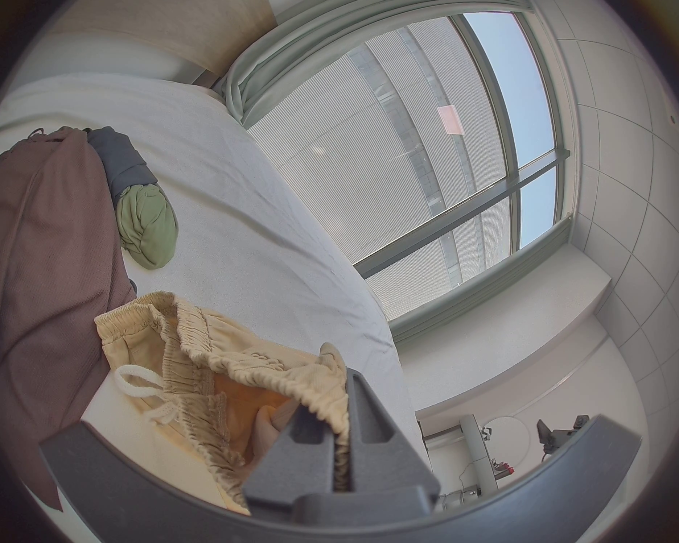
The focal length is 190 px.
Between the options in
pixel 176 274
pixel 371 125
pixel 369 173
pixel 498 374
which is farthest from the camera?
pixel 498 374

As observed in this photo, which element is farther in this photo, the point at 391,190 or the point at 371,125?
the point at 391,190

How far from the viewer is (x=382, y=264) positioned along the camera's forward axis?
1490 millimetres

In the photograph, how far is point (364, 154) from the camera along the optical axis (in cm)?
109.9

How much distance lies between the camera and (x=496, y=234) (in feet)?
4.853

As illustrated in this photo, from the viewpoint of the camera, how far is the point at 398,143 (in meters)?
1.070

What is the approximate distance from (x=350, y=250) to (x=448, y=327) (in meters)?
1.431

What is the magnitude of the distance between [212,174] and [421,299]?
1.914 meters

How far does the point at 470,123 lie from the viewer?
38.35 inches

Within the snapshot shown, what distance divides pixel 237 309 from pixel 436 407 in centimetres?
221.1

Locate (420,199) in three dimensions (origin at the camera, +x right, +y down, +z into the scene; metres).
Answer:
(0.625, -0.550, 1.328)

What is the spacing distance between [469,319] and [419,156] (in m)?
1.742

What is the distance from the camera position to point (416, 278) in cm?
165.1

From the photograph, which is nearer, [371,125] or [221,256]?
[221,256]

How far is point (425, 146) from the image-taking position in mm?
1088

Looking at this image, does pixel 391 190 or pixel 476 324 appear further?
pixel 476 324

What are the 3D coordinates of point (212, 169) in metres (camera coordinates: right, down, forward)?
(-0.343, -0.278, 0.412)

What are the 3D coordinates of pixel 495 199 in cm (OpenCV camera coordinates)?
(127.6, -59.3, 121.0)

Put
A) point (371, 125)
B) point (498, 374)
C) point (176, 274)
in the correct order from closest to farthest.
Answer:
point (176, 274)
point (371, 125)
point (498, 374)

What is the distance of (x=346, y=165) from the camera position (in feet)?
3.703

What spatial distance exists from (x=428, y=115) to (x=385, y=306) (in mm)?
1622

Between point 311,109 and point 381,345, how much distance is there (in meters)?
1.426

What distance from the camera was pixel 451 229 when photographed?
135.5 cm
